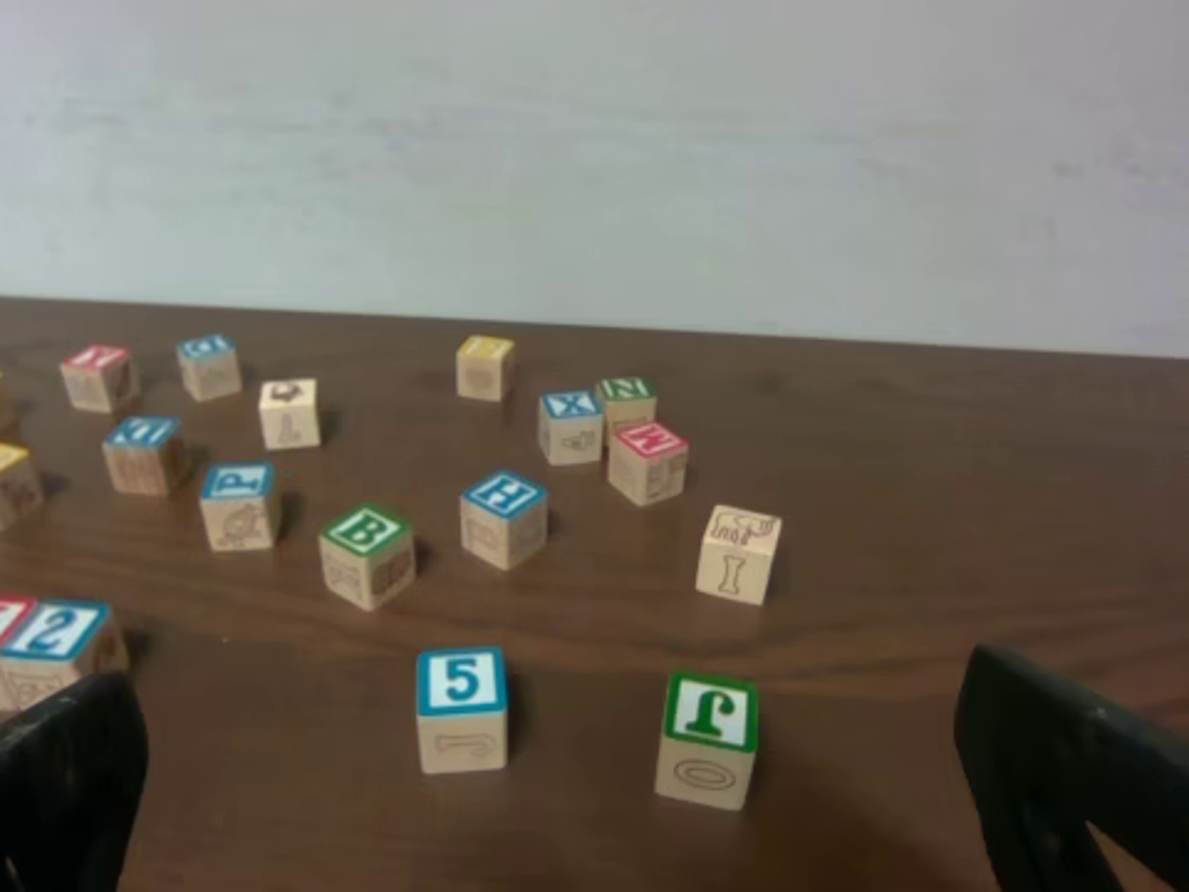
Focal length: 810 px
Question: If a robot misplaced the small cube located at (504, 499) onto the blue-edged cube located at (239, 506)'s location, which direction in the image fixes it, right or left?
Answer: right

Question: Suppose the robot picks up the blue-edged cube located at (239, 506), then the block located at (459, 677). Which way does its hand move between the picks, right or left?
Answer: right

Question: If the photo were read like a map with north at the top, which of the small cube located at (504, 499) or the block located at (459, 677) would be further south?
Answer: the block

